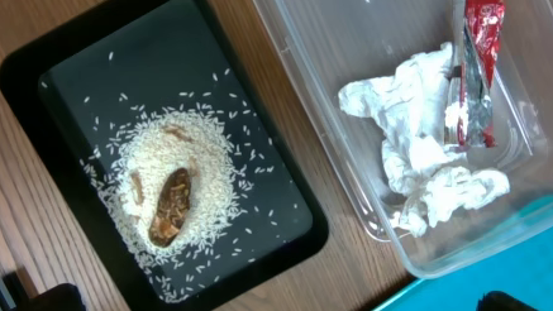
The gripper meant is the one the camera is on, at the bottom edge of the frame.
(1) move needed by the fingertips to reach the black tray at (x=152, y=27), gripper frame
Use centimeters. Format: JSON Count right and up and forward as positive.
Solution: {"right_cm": -11.7, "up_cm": 2.0, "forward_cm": 31.3}
